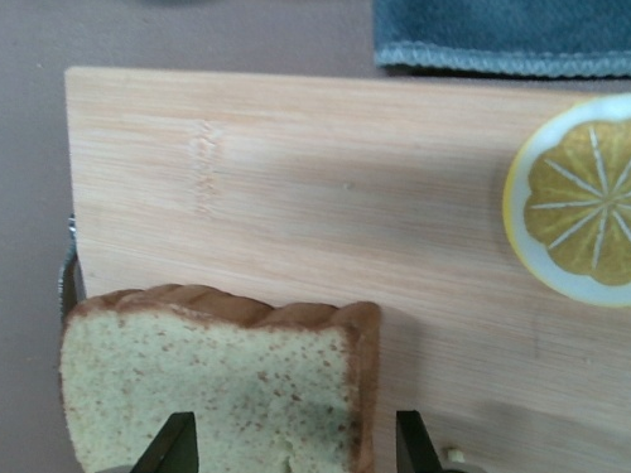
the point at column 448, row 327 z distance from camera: 6.4in
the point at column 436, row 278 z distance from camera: 6.3in
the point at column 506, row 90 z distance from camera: 5.6in
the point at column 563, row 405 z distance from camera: 6.0in
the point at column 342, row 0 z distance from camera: 6.5in
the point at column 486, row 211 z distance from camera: 5.9in
